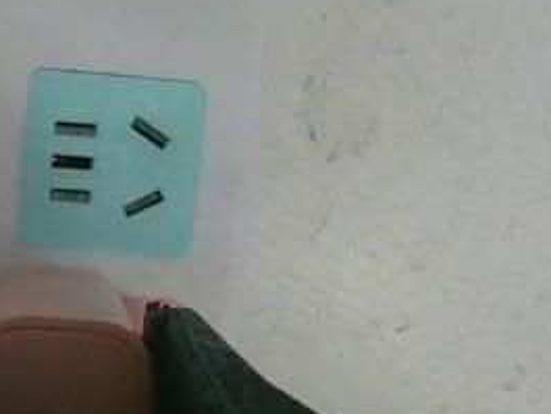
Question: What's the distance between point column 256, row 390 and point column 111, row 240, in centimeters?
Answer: about 7.9 centimeters

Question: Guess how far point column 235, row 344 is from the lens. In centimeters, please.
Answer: about 22.3 centimeters

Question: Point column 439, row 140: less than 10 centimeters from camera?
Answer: nope

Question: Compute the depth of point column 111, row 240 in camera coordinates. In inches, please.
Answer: about 6.9 inches

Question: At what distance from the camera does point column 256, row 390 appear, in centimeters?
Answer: about 10.4 centimeters

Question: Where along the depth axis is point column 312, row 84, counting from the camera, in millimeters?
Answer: about 224 millimeters

